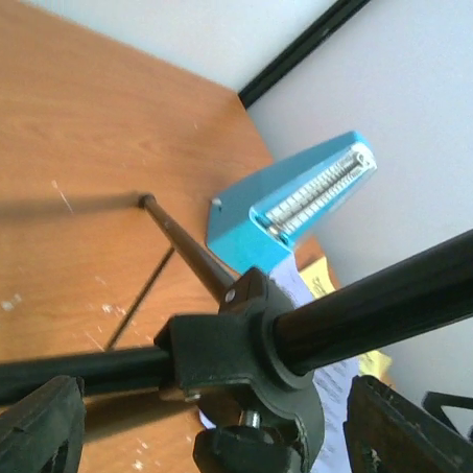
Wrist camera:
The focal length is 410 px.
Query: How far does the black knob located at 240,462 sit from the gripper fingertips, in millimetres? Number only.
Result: 18
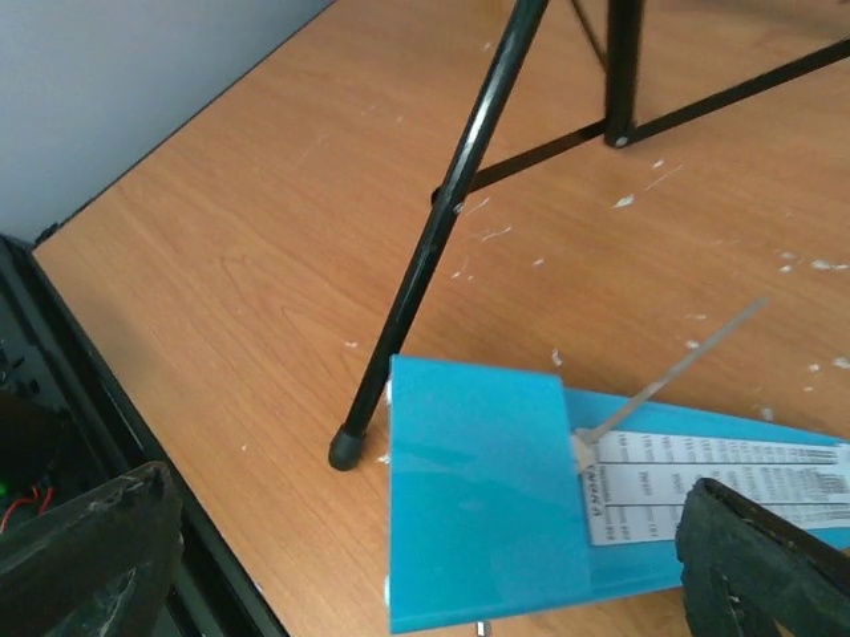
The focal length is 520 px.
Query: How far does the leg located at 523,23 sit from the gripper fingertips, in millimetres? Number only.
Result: 198
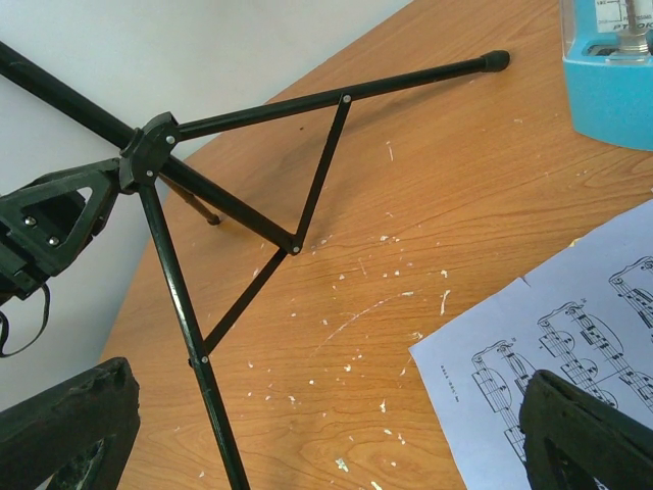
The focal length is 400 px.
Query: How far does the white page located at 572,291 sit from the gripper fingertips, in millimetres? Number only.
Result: 207
